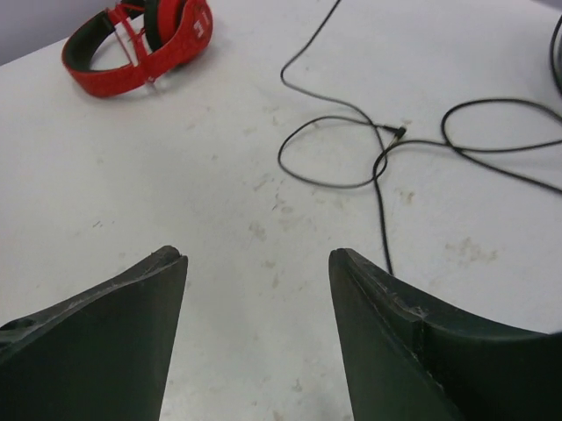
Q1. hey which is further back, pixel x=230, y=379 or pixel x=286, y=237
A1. pixel x=286, y=237

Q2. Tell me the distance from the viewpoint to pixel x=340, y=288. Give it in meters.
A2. 0.136

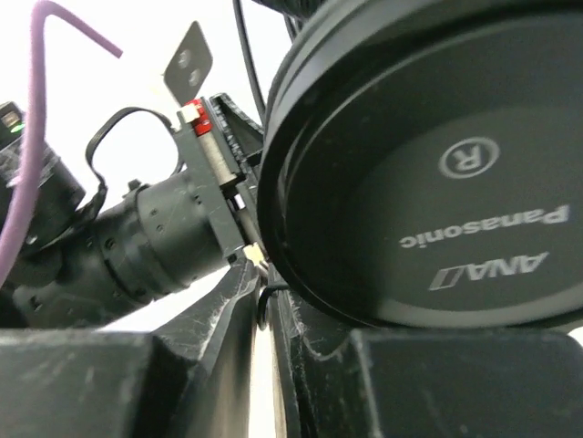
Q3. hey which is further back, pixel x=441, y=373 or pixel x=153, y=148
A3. pixel x=153, y=148

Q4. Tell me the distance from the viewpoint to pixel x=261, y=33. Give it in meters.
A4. 0.648

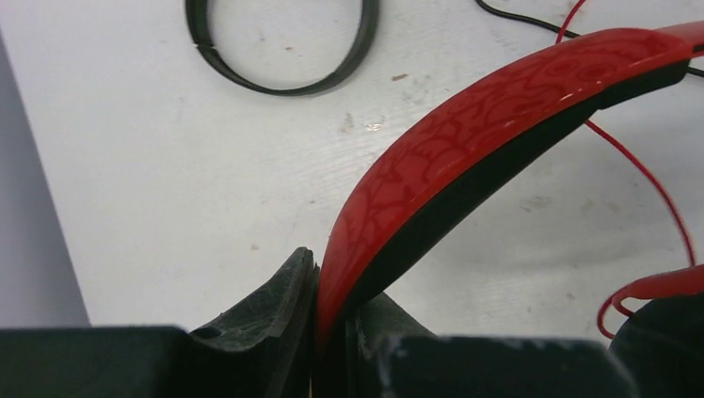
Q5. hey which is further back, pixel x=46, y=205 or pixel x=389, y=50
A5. pixel x=46, y=205

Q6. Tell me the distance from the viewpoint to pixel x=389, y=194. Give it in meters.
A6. 0.086

